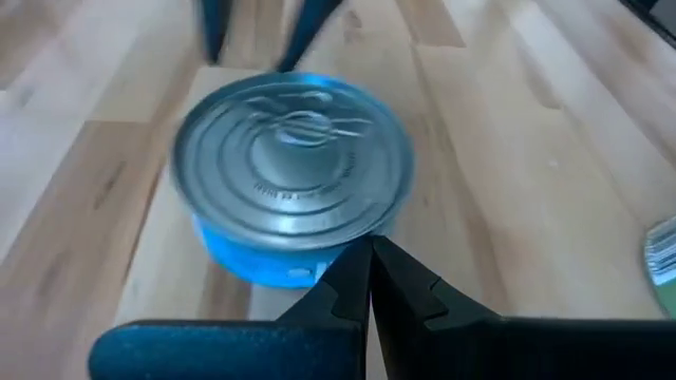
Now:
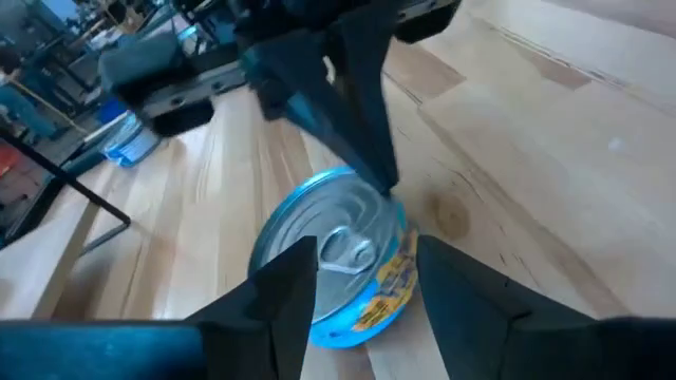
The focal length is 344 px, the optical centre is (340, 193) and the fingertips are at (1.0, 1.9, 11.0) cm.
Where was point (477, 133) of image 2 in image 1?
[453, 95]
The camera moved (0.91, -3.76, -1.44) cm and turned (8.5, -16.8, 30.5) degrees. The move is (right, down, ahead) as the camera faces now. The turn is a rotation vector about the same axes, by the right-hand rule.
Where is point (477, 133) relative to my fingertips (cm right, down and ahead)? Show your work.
Same point in image 1: (453, 95)
Lens distortion: small
Without the rotation = (453, 95) rotated by (-8.5, 16.8, -30.5) degrees = (505, 64)
Shift in y = 64 − 133 = -69 px
Pixels from centre = 64 − 193 = -129 px
Depth = (focal length × move down − pixels from centre × move ahead) ÷ shift = (344 × (-3.76) − (-129) × (-1.44)) ÷ (-69) = (-1293.44 − 185.76) ÷ (-69) = -1479.2 ÷ (-69) = 21.4 cm
Right of the camera = (x − centre x) × depth ÷ focal length = (477 − 340) × 21.4 ÷ 344 = 8.5 cm
Down from the camera = (y − centre y) × depth ÷ focal length = (133 − 193) × 21.4 ÷ 344 = -3.7 cm
From the fingertips = (right, down, depth) − fingertips = (8.5, -3.7, 21.4) − (1.0, 1.9, 11.0) = (7.5, -5.6, 10.4) cm
If I closed now, would that point be between the fingertips? no
